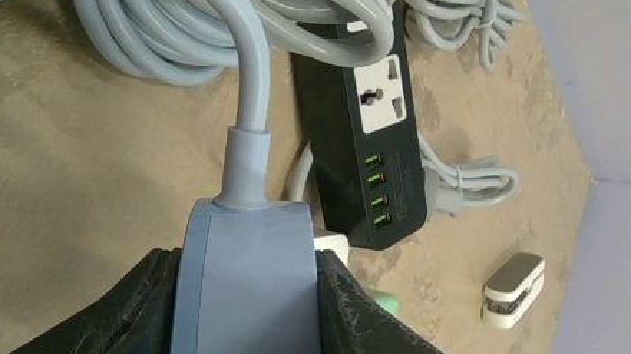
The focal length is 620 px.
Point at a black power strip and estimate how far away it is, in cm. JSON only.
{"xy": [353, 102], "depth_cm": 29.3}
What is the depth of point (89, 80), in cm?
22.5
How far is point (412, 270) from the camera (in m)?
0.454
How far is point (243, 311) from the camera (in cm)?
11.3
